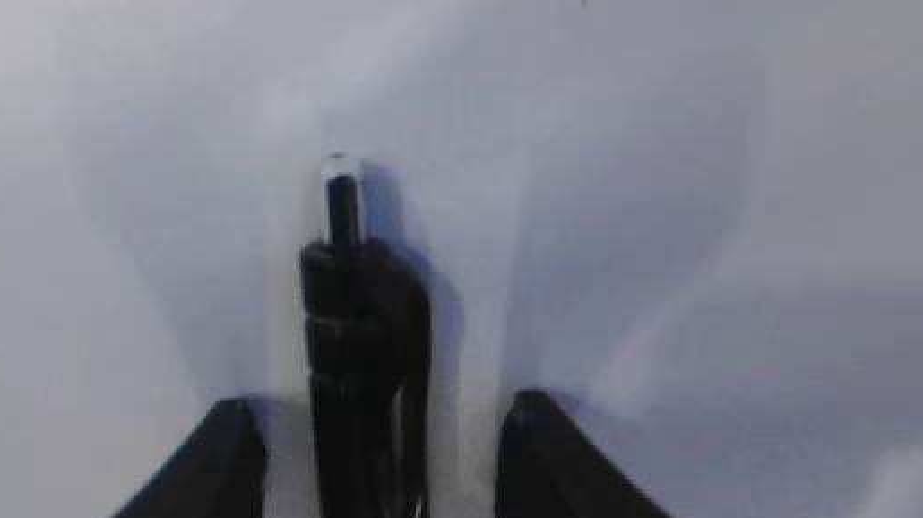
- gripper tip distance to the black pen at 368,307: 2.1cm
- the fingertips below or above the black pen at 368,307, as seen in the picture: below
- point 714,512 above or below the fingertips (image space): below
